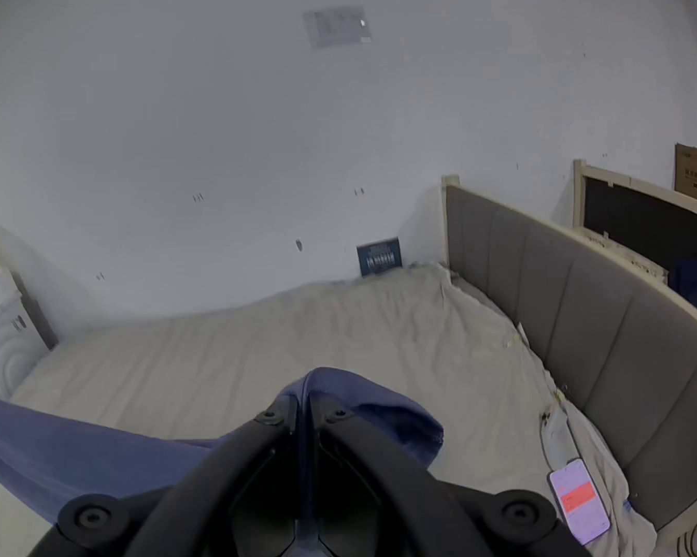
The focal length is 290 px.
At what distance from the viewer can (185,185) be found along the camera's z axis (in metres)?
0.969

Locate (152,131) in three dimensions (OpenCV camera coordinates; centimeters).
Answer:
(-72.6, -56.3, 85.3)

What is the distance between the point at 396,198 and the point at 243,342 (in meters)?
0.775

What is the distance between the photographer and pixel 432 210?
3.810ft

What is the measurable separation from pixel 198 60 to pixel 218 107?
0.213 metres

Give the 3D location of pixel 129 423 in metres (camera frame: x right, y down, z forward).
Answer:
(-0.589, 0.415, 0.598)

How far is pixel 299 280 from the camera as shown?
1.206 meters

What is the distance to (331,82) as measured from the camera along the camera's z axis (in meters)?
0.899

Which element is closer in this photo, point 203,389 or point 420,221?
point 203,389

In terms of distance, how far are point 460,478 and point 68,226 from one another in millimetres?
1673

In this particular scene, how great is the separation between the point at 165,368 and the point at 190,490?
3.237 feet

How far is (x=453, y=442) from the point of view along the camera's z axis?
49.5 cm

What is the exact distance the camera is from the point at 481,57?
0.909 meters

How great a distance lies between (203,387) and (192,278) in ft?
1.885

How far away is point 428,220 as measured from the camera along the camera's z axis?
1175 mm

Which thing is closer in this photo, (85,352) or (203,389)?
(203,389)

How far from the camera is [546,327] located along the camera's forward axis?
567 mm

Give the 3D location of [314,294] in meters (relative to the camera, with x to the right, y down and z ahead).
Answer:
(-0.130, 0.061, 1.124)

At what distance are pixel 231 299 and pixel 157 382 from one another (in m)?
0.513

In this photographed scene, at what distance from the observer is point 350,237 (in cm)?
116.2
